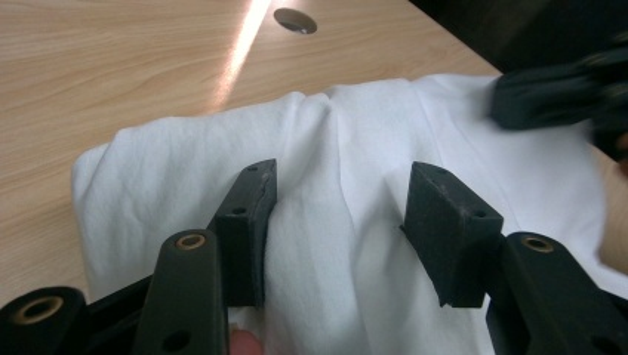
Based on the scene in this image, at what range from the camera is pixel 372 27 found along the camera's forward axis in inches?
16.03

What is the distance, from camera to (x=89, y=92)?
211 millimetres

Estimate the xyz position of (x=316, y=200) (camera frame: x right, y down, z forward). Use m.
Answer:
(0.001, 0.006, 0.093)

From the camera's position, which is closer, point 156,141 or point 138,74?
point 156,141

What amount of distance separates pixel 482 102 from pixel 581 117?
0.148ft

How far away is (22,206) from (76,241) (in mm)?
33

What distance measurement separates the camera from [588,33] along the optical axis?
3.064ft

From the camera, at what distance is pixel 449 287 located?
8.1 cm

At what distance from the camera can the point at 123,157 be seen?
0.128 m

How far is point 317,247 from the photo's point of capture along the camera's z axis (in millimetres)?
86

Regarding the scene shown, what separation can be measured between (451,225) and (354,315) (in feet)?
0.110

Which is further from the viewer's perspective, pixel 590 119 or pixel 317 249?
pixel 590 119

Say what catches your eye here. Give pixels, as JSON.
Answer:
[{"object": "white cloth", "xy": [341, 161]}]

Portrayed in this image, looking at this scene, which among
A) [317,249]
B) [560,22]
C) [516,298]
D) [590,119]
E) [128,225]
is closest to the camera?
[516,298]

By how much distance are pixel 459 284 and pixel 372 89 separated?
0.113 metres

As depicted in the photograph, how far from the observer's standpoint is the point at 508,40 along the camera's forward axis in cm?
108.5

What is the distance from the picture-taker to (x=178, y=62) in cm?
25.5

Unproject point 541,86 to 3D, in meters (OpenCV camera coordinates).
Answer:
(0.112, -0.045, 0.157)
